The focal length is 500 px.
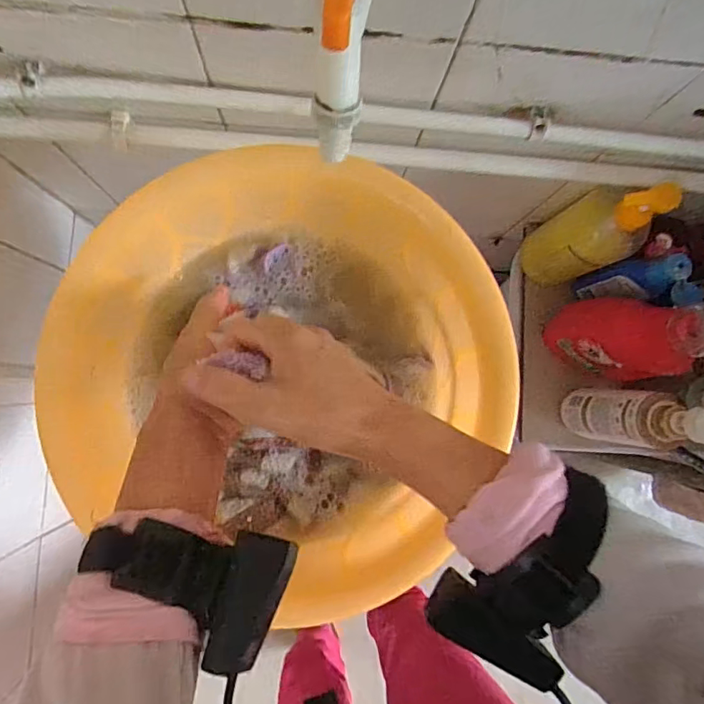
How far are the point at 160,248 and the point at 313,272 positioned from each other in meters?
0.13

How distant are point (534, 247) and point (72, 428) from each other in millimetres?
621

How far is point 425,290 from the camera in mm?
463

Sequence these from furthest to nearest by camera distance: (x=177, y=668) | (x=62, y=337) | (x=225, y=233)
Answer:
(x=225, y=233), (x=62, y=337), (x=177, y=668)

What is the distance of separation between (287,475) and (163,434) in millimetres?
157

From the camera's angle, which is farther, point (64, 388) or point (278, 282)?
point (278, 282)

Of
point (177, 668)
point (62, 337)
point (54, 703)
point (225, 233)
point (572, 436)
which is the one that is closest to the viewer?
point (54, 703)

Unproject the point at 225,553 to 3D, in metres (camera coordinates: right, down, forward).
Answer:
(-0.070, 0.110, 0.276)

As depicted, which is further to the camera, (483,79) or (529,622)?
(483,79)

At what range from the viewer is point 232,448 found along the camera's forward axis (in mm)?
443

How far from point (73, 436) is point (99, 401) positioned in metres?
0.03

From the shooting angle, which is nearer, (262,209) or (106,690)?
(106,690)

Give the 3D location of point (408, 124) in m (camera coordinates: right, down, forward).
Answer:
(0.056, -0.226, 0.501)

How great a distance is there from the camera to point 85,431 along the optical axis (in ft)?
1.29

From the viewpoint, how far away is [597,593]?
23.1cm

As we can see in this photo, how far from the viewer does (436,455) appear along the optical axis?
0.842 ft

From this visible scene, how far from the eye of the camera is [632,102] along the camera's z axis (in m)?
0.45

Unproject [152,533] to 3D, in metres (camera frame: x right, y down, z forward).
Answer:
(-0.106, 0.097, 0.269)

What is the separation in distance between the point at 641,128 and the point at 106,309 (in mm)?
515

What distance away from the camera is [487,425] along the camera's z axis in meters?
0.41

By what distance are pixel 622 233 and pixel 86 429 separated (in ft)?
1.86

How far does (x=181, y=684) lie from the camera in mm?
243

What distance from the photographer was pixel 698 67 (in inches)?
15.56
